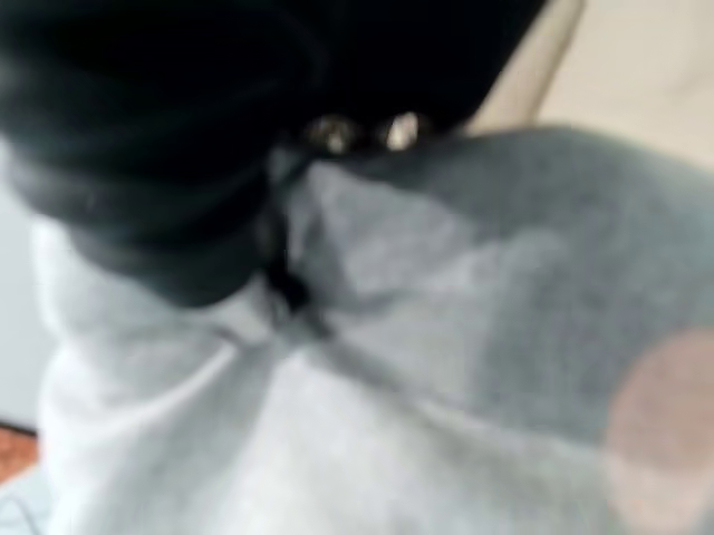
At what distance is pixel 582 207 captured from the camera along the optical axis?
6.9cm

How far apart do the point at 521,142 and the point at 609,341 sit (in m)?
0.042

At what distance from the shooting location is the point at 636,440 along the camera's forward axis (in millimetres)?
68

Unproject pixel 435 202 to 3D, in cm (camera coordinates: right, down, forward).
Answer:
(2.0, -1.7, 7.3)

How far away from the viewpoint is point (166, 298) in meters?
0.078

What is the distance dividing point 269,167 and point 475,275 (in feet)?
0.158

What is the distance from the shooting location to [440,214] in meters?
0.073

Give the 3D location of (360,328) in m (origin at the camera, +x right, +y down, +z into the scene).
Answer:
(0.005, 0.010, 0.078)

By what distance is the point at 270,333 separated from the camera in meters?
0.085

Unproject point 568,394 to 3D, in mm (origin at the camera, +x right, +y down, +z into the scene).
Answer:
(43, 21, 66)

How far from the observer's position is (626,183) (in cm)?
6.8

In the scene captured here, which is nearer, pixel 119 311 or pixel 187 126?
pixel 187 126

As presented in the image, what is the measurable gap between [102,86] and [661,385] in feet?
0.329

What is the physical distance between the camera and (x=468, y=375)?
7.0 cm

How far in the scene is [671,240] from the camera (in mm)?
65

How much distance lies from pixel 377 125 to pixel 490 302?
0.158 feet

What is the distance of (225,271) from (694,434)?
0.100 m

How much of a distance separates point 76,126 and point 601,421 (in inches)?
3.82

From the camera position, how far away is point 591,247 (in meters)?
0.068

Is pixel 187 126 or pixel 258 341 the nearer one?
pixel 187 126

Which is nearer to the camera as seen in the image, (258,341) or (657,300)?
(657,300)
